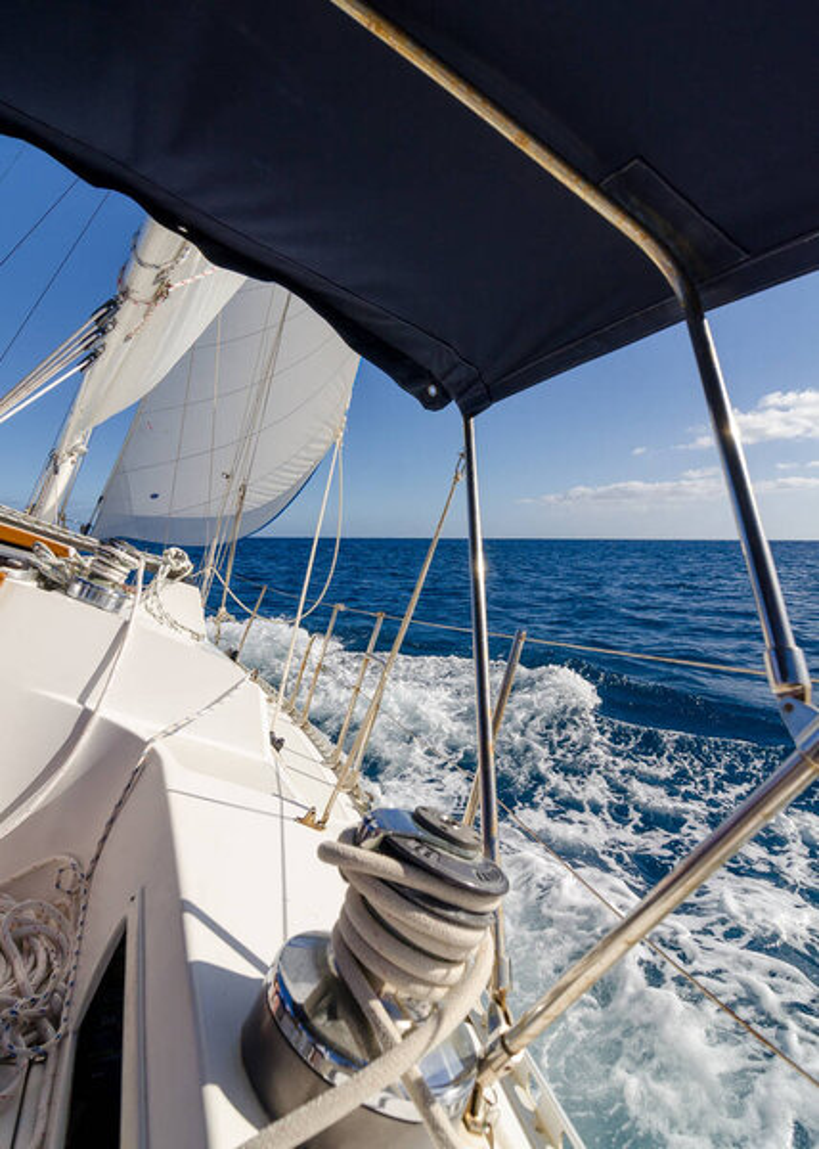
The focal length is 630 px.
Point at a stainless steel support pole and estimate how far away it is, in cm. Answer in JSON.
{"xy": [479, 652], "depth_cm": 161.1}
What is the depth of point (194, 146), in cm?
148.0
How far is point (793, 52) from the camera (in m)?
1.20
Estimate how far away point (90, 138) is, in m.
1.47
